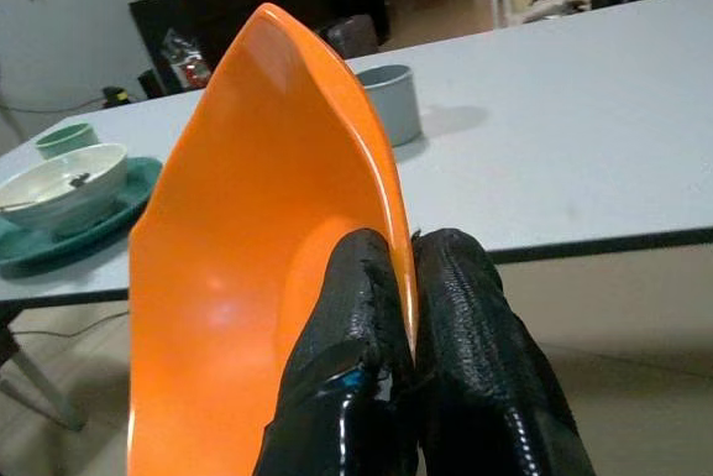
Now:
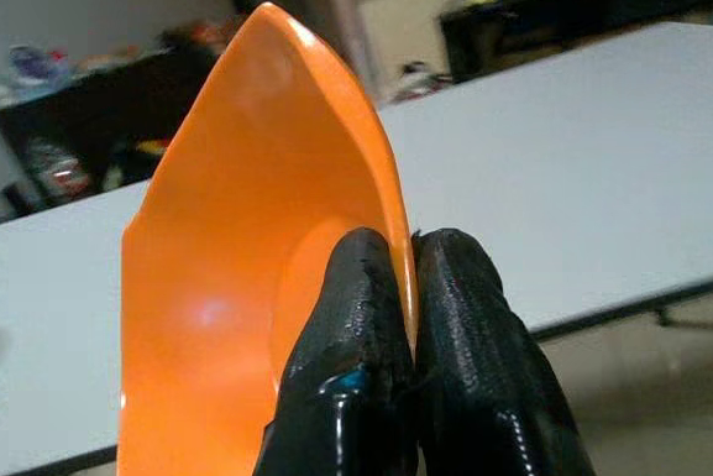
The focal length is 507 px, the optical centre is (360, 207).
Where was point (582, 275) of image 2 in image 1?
out of view
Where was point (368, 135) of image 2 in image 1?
moved
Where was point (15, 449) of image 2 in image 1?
hidden
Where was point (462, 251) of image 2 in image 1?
on the gripper
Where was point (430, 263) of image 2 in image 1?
on the gripper
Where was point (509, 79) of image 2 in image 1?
[685, 3]
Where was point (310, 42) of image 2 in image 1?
moved
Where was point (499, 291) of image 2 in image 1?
on the gripper
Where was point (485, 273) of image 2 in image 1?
on the gripper
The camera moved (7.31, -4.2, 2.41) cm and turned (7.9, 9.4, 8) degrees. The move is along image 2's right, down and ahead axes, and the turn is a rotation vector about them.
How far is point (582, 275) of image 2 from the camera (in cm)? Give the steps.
Match in image 1: out of view, so can't triangulate
Depth ~ 34.2 cm
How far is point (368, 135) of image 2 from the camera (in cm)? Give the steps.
Match in image 1: it moved, so can't triangulate
Depth ~ 9.2 cm
